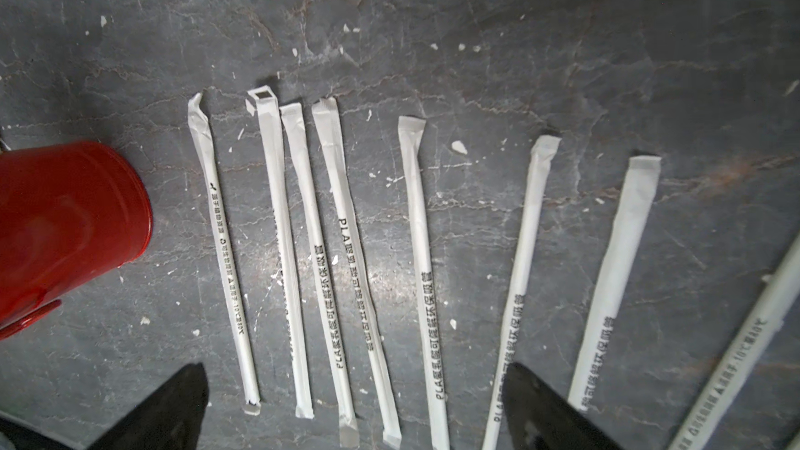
What distance along the pointing axis separates the jaws from the red can?
86 mm.
What is the vertical displacement of the red can from the gripper axis in the gripper frame?
5 mm up.
The gripper needs to line up with the red can; what side-to-side move does that take?
177 mm left.
